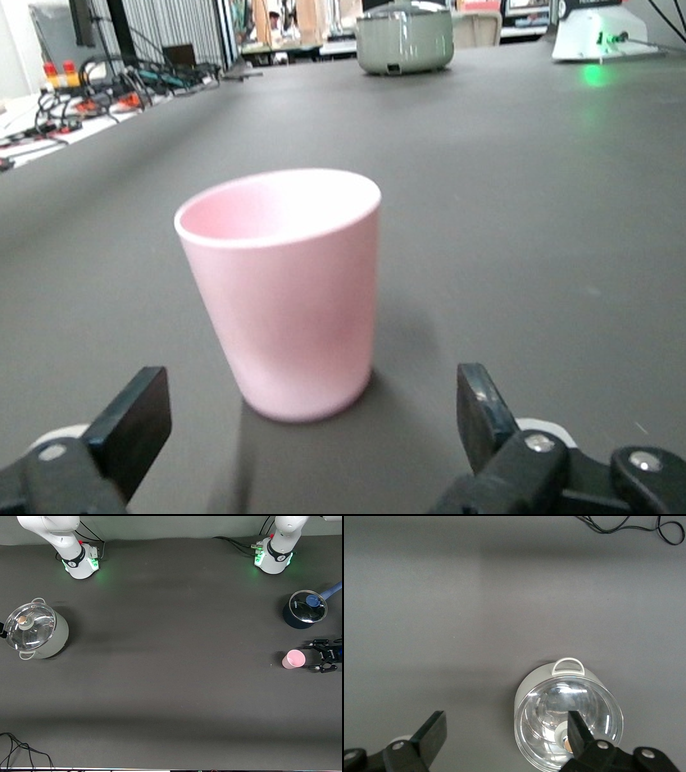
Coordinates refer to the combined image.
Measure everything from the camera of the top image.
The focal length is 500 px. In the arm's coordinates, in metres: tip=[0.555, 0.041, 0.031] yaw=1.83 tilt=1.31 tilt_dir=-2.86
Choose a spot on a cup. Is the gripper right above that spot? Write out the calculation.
Cup: pixel (282, 285)
Spot straight below the gripper: (326, 457)
Offset right in the picture ≈ -0.006 m
Offset up in the picture ≈ 0.009 m
Picture right, in the arm's axes = (cos(yaw), sin(yaw)) = (cos(1.83), sin(1.83)) = (-0.256, 0.967)
Picture up, in the arm's axes = (-sin(yaw), cos(yaw)) = (-0.967, -0.256)
Move = offset right × picture right + offset up × picture up = -0.006 × (-0.256, 0.967) + 0.009 × (-0.967, -0.256) = (-0.007, -0.008) m
Goal = tip + move = (0.555, 0.041) + (-0.007, -0.008) = (0.548, 0.033) m
Distance to move = √((-0.007)² + (-0.008)²) = 0.011 m
Lined up (within 0.02 m)? 0.011 < 0.02, so yes
